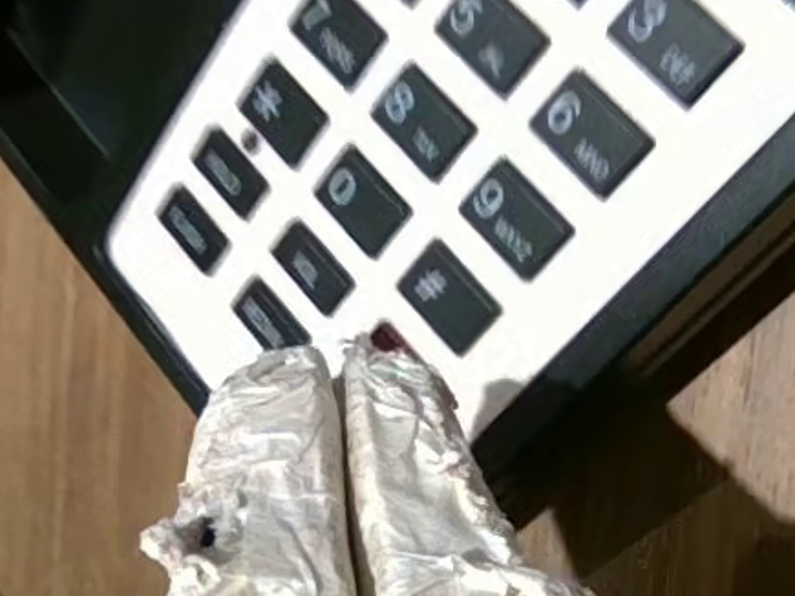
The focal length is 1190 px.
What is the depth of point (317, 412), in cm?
11.1
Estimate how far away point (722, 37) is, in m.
0.146
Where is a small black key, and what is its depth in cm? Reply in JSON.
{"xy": [669, 33], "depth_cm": 15.0}
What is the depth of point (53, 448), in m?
0.266
